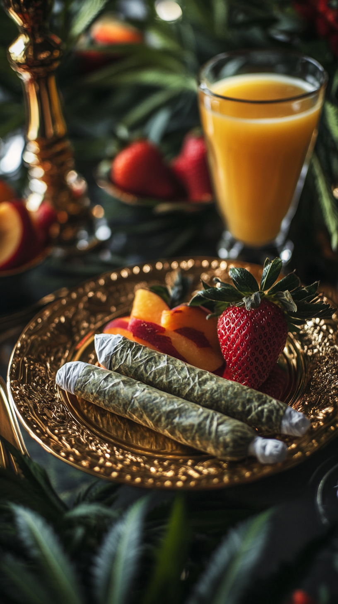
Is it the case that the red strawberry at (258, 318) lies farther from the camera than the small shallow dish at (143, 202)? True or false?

False.

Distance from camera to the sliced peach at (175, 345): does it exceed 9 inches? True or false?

True.

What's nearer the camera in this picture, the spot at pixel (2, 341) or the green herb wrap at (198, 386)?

The green herb wrap at (198, 386).

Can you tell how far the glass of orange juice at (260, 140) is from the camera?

About 18 inches.

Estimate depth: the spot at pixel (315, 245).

About 19 inches.

